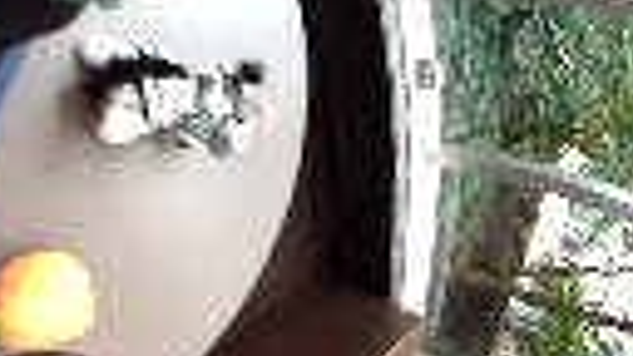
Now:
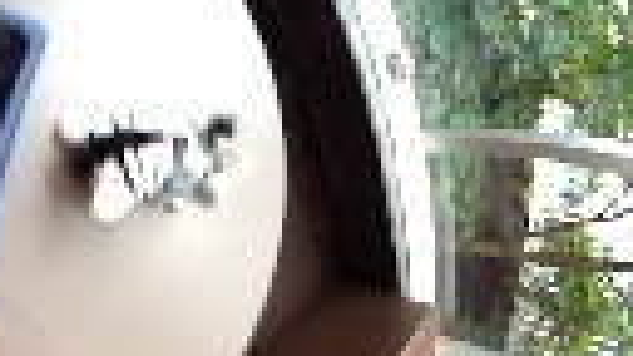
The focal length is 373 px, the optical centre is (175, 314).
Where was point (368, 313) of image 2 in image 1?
[354, 315]
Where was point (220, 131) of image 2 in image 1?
[247, 78]
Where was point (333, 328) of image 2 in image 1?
[318, 322]
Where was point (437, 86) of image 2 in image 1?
[461, 107]
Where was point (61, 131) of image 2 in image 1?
[82, 48]
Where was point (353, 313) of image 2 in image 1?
[339, 313]
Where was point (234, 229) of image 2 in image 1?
[245, 186]
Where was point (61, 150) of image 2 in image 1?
[78, 68]
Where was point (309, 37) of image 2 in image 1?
[345, 33]
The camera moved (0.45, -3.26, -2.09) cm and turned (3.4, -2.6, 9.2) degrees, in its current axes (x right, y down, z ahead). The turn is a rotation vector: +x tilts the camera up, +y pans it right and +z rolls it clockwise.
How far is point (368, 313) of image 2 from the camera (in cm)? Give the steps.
Match in image 1: (354, 315)
Lens distortion: too large to triangulate
Depth by eye: about 121.8 cm
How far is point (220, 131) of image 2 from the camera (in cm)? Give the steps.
Match in image 1: (247, 78)
Lens distortion: too large to triangulate
Depth by eye: about 33.5 cm
